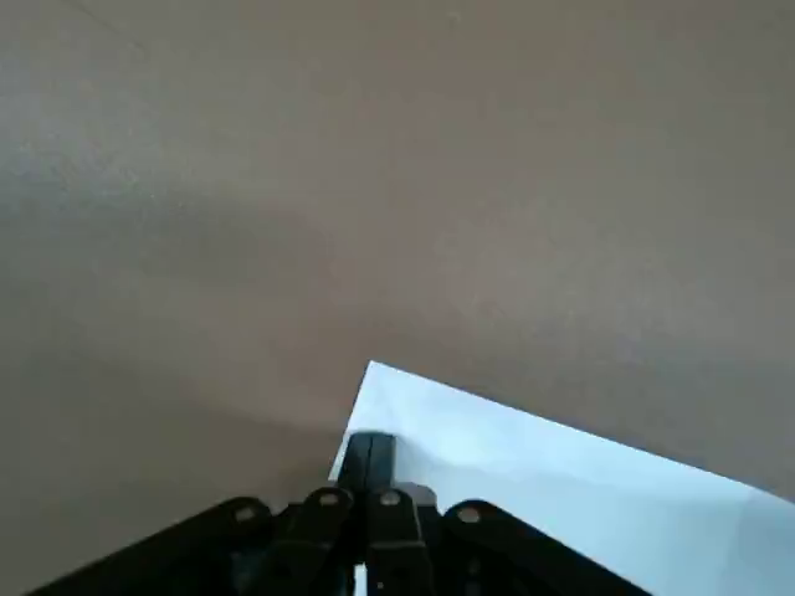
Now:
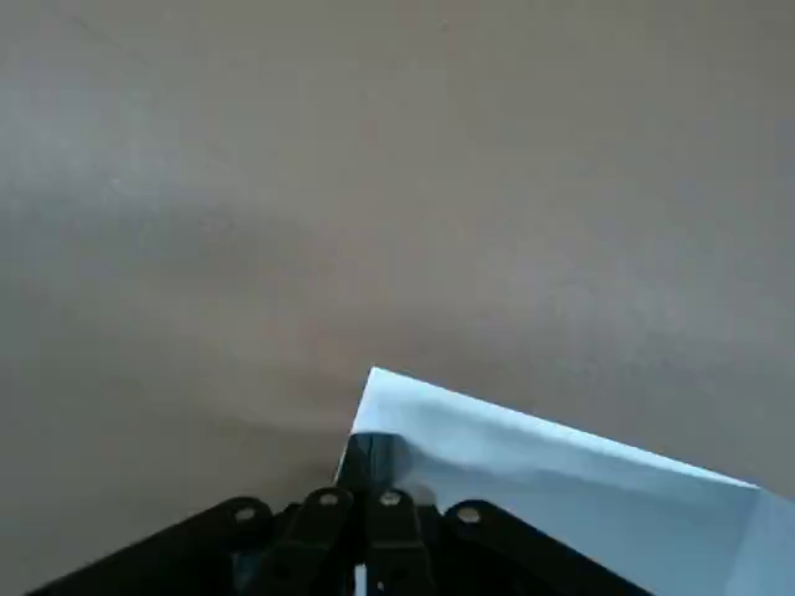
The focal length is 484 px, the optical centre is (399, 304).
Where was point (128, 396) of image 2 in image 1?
[123, 388]
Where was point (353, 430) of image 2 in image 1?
[350, 428]
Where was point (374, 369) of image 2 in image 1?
[372, 364]
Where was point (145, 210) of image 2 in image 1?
[144, 200]
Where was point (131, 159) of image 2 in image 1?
[130, 148]
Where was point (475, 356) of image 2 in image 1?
[474, 354]
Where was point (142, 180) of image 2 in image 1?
[141, 169]
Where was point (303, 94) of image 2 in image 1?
[306, 86]
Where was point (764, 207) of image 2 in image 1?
[763, 210]
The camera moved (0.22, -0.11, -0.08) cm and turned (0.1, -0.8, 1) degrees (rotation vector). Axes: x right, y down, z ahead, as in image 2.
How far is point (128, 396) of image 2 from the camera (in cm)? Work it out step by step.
In image 1: (123, 388)
Lens distortion: small
With the camera's turn undone = (123, 388) rotated by (-0.1, 0.8, -1) degrees = (133, 393)
Disparity in x = 133 − 128 = 5 px, too small to triangulate
Depth by eye ≈ 15.0 cm
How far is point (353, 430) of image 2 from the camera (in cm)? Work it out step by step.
In image 1: (350, 428)
Lens distortion: small
With the camera's turn undone = (350, 428) rotated by (-0.1, 0.8, -1) degrees = (359, 430)
Disparity in x = 359 − 353 = 6 px, too small to triangulate
Depth by eye ≈ 15.6 cm
